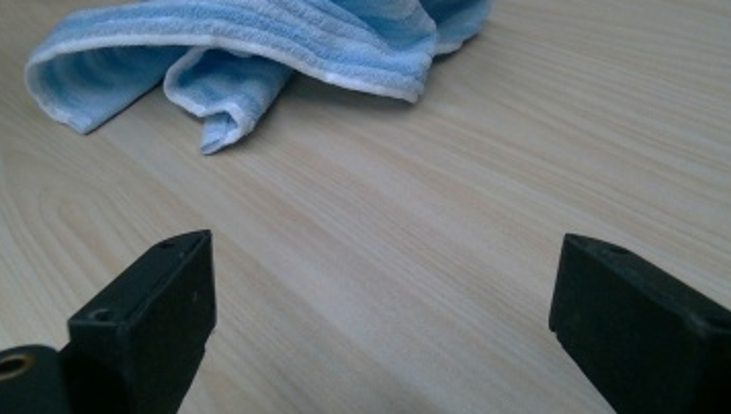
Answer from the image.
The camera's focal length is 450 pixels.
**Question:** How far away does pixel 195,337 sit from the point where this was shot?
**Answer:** Roughly 3.3 inches from the viewpoint.

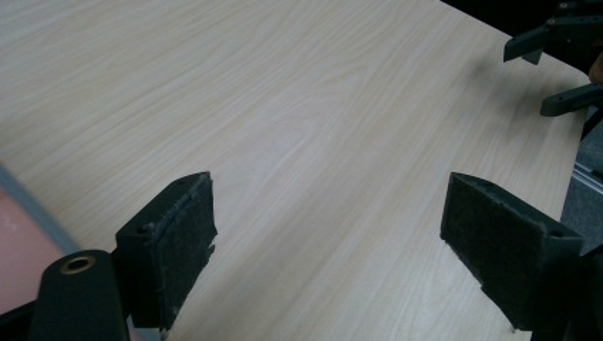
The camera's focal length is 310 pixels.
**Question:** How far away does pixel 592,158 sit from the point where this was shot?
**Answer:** Roughly 54.1 inches from the viewpoint.

